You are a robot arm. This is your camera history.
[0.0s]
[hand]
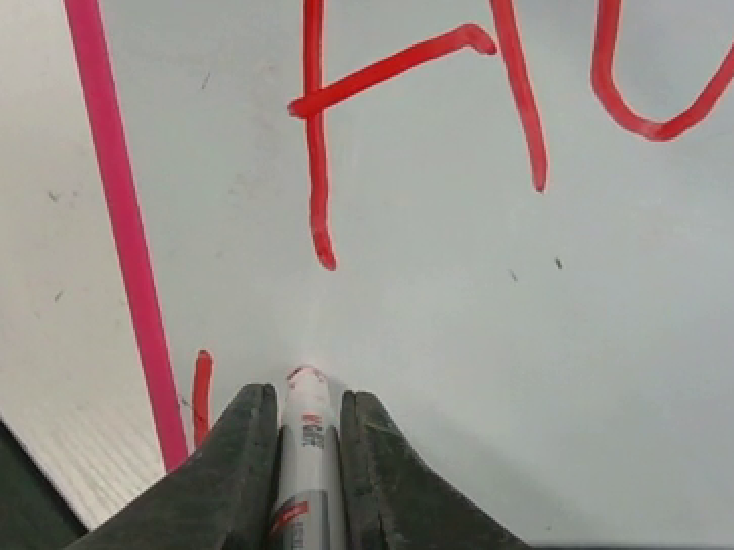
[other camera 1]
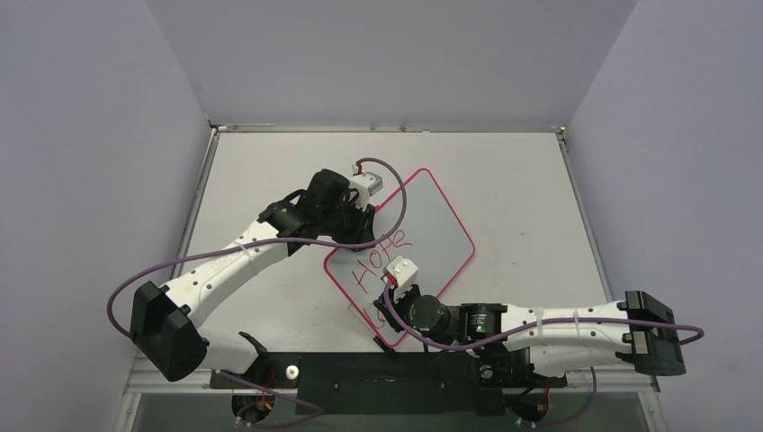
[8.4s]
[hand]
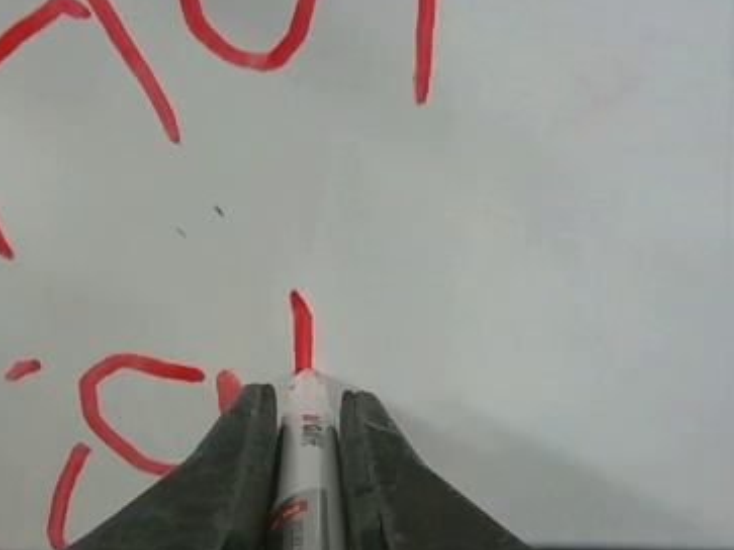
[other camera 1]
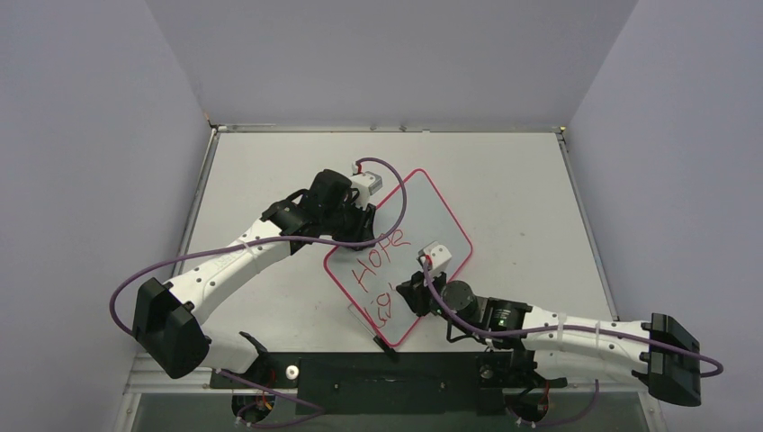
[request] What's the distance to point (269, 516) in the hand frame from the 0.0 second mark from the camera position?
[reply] about 0.107 m
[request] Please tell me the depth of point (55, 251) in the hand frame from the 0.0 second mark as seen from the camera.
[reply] about 0.309 m
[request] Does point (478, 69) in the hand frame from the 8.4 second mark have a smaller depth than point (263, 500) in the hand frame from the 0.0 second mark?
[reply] no
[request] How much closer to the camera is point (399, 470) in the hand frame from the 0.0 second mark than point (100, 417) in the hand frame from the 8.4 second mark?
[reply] 0.082 m
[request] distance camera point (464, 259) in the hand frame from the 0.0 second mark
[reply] about 0.170 m
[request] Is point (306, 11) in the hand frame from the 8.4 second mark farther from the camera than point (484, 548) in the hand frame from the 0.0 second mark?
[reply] yes
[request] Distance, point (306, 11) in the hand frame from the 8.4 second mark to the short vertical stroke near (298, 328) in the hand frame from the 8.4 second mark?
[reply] about 0.062 m
